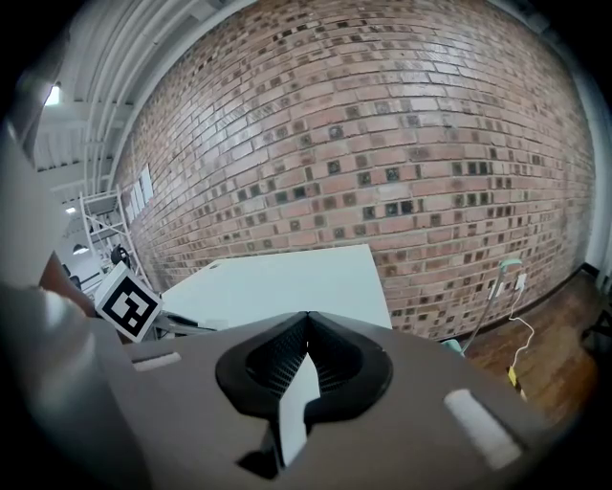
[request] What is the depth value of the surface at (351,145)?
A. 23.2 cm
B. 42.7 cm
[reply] B. 42.7 cm
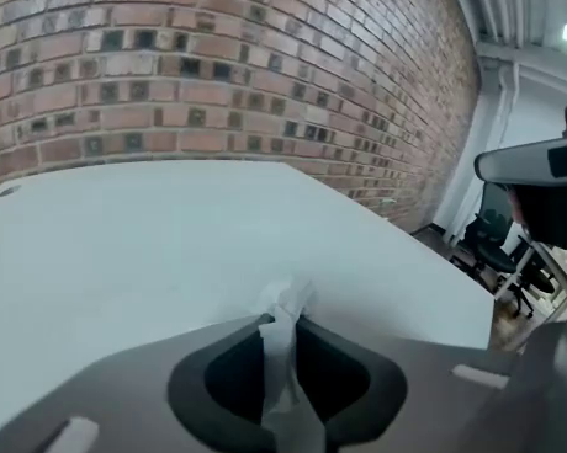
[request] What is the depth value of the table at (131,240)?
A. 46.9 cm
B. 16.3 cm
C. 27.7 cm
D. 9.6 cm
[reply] B. 16.3 cm
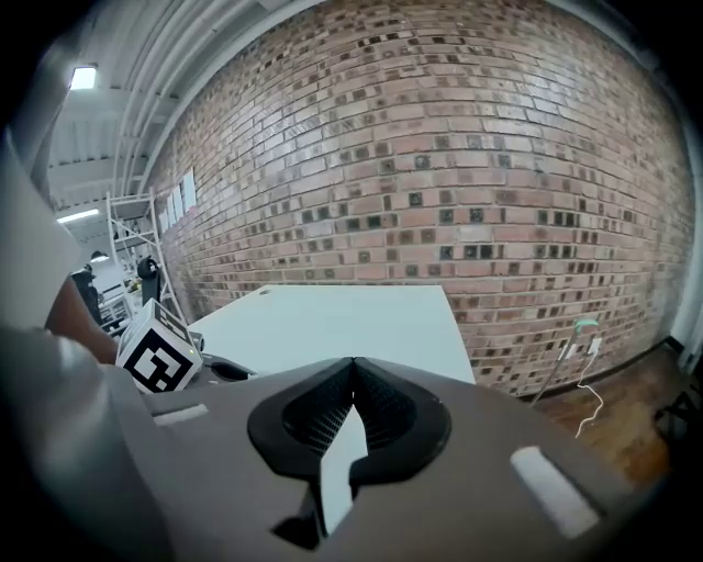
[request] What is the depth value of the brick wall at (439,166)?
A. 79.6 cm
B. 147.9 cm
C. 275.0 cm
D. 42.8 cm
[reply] D. 42.8 cm
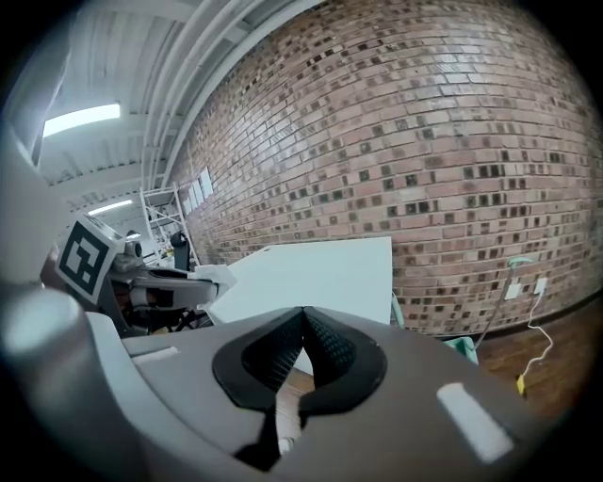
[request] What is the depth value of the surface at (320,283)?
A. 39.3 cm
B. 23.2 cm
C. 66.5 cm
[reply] A. 39.3 cm
